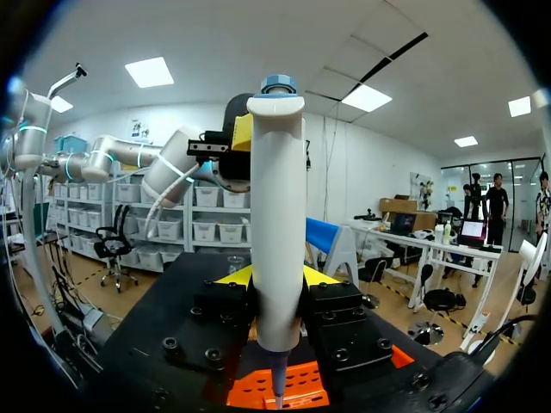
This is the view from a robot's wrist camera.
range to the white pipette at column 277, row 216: 8 cm.
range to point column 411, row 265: 246 cm.
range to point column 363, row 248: 294 cm.
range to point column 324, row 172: 294 cm.
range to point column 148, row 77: 149 cm.
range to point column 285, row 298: 9 cm.
